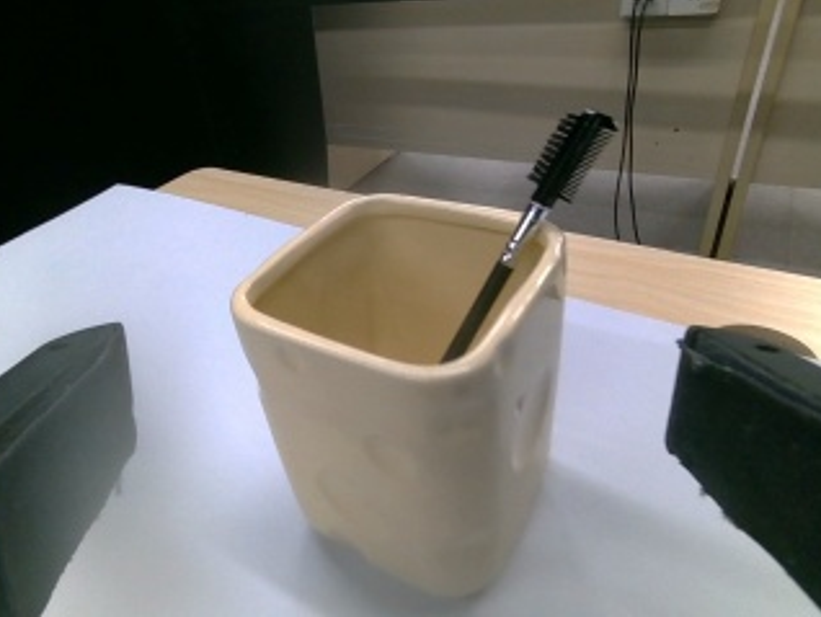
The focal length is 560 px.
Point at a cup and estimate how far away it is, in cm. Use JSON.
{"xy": [411, 434], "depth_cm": 13.8}
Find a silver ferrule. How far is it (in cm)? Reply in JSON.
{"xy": [535, 210], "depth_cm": 16.3}
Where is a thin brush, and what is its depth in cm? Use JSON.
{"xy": [579, 140], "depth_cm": 15.2}
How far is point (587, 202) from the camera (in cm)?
141.2
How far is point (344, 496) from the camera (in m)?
0.177
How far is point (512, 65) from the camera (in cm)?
128.7
